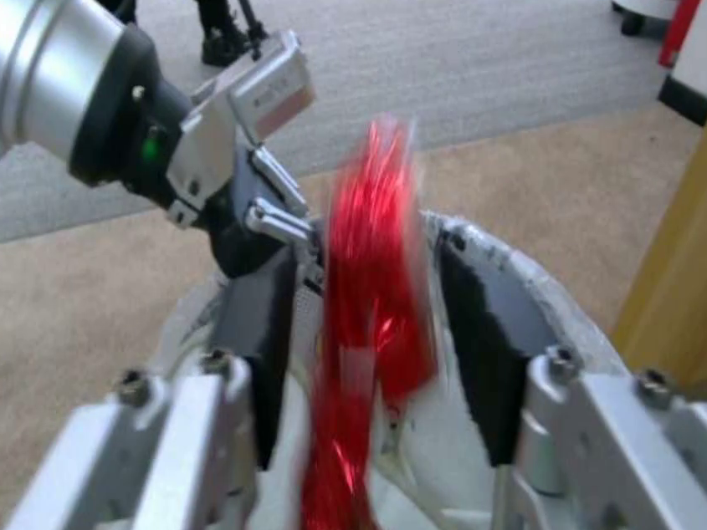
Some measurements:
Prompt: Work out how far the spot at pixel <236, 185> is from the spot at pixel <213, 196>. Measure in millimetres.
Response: 14 mm

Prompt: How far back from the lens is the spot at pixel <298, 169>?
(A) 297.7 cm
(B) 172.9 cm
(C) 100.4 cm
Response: C

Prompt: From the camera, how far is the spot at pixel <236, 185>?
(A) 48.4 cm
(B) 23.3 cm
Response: B

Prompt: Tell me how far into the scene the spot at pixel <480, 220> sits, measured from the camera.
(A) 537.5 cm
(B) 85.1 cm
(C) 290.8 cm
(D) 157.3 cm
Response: B

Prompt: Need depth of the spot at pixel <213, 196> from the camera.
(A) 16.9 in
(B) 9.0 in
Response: B

